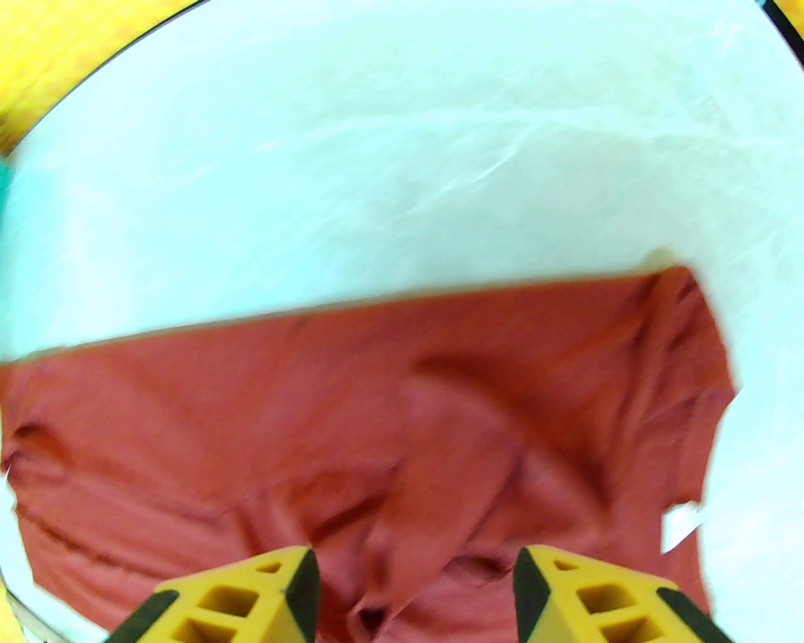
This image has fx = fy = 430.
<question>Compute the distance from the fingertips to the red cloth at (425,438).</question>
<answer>~11.5 centimetres</answer>
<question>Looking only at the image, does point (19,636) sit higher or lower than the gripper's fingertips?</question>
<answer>lower</answer>
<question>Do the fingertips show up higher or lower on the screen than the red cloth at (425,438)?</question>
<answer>lower</answer>
